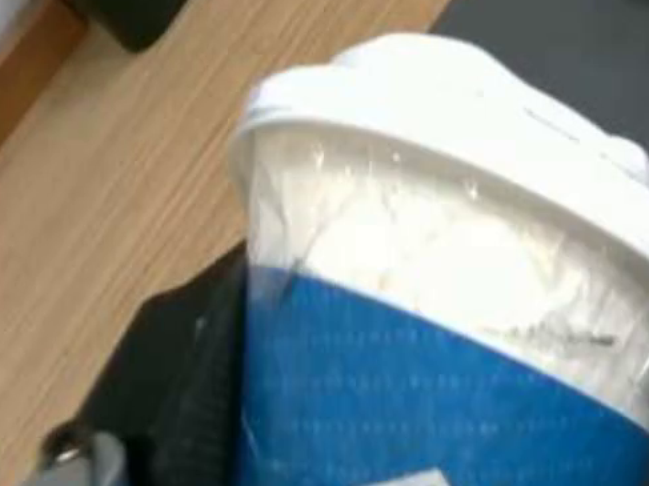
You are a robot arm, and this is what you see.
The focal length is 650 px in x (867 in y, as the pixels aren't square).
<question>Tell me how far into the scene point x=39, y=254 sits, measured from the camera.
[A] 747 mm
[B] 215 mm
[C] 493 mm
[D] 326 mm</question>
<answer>D</answer>
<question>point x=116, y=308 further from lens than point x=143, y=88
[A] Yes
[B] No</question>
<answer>B</answer>
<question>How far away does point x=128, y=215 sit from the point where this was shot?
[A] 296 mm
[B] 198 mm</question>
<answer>A</answer>
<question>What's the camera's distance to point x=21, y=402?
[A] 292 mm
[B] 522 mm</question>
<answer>A</answer>
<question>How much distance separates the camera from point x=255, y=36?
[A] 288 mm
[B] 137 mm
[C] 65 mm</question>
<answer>A</answer>
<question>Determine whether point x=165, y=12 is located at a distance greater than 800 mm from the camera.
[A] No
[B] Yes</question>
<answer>A</answer>
